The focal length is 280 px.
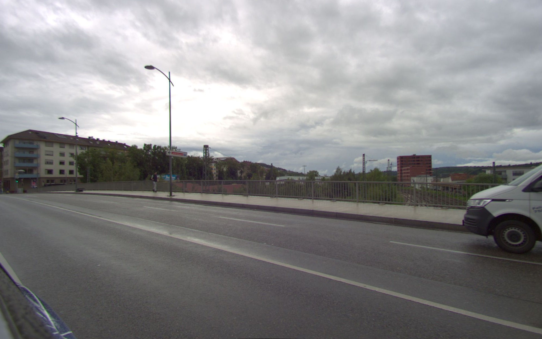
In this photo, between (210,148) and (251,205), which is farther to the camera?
(210,148)

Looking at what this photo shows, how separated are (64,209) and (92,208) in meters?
1.23

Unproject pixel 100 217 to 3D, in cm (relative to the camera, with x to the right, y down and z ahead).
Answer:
(-595, 169, 1007)

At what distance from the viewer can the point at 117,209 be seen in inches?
498

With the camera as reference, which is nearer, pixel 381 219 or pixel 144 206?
pixel 381 219

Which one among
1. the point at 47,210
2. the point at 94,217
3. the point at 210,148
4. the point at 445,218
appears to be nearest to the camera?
the point at 445,218

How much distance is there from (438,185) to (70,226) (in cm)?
1273

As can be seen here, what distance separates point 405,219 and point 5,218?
13824mm

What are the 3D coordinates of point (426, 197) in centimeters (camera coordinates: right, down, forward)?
(637, 112, 1121)

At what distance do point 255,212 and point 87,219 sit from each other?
19.8 ft

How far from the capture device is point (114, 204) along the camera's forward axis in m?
16.0

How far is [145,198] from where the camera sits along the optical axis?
20.5m

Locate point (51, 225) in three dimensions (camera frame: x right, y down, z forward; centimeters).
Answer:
(-656, 167, 857)

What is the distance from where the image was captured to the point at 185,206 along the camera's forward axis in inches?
578

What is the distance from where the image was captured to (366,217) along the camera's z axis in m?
9.72

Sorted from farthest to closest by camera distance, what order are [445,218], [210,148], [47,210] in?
[210,148] > [47,210] > [445,218]

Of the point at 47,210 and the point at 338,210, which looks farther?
the point at 47,210

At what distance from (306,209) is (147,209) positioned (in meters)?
7.38

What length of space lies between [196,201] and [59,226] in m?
8.11

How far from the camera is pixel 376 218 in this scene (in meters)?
9.49

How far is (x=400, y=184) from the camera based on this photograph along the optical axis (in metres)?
11.8

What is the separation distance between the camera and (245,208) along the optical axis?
44.6 feet

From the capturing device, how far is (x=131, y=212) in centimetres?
1155
